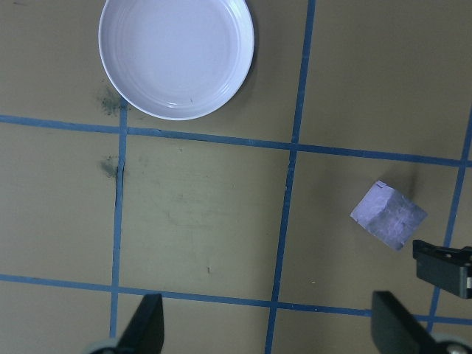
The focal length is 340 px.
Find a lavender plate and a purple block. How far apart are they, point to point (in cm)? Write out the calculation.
Lavender plate: pixel (177, 57), depth ≈ 45.8 cm
Purple block: pixel (388, 214), depth ≈ 43.1 cm
Offset across the image ≈ 34.1 cm
Depth offset = 45.8 - 43.1 = 2.7 cm
Distance = sqrt(offset across the image^2 + depth offset^2) = sqrt(34.1^2 + 2.7^2) = 34.2 cm
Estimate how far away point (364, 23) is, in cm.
45.3
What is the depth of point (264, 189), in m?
0.49
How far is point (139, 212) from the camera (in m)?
0.49
